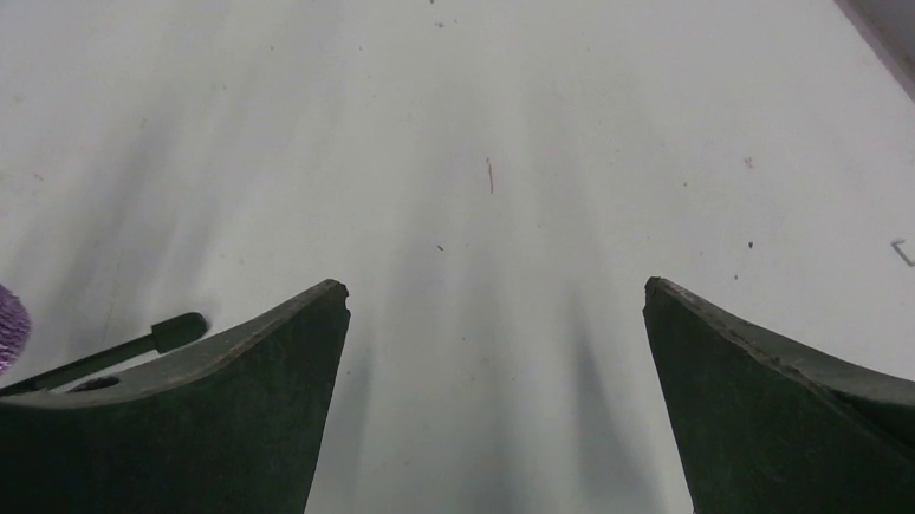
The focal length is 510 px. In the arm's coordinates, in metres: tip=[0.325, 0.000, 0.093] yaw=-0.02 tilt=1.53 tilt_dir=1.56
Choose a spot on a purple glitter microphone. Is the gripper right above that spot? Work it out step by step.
Purple glitter microphone: at (10, 316)
Spot straight below the gripper: (515, 390)
Gap right in the image ≈ -0.160 m
Gap up in the image ≈ 0.001 m
Image right, in the arm's axes = (cos(yaw), sin(yaw)) = (cos(-0.02), sin(-0.02)) = (1.000, -0.020)
Image up, in the arm's axes = (-sin(yaw), cos(yaw)) = (0.020, 1.000)
Move = gap right * image right + gap up * image up = -0.160 * (1.000, -0.020) + 0.001 * (0.020, 1.000) = (-0.160, 0.004) m
Target = tip + move = (0.325, 0.000) + (-0.160, 0.004) = (0.165, 0.004) m
Distance to move = sqrt((-0.160)^2 + 0.004^2) = 0.160 m
Lined up (within 0.02 m)? 0.160 >= 0.02, so no
